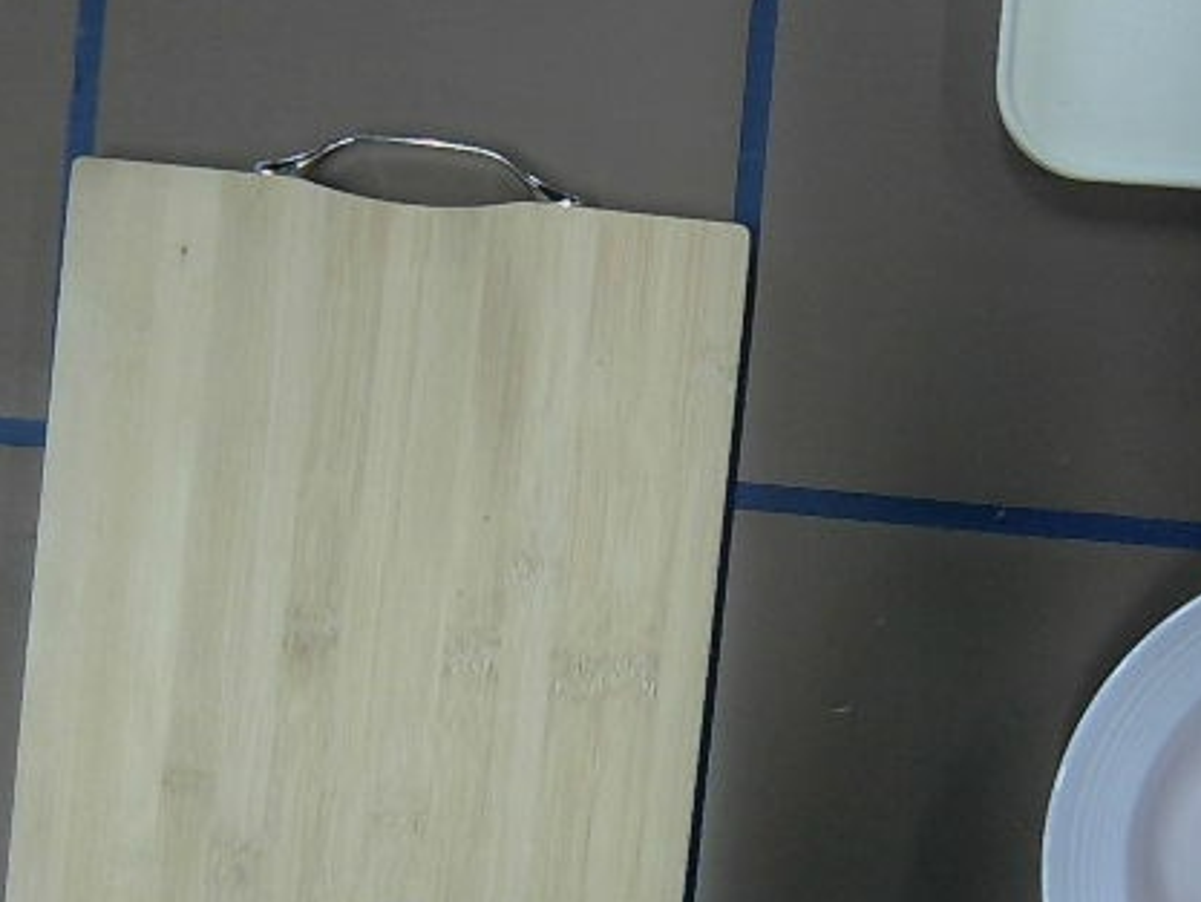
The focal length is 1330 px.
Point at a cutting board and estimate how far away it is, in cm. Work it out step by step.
Position in the image: (384, 471)
Endpoints: (32, 621), (703, 690)
Size in pixels = sqrt((703 - 32)^2 + (690 - 621)^2) = 675 px
Actual size: about 24.2 cm
Depth = focal length * actual size / size in pixels = 1330 * 24.2 / 675 = 47.7 cm
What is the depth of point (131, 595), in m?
0.477
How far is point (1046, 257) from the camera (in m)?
0.477
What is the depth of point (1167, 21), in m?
0.471
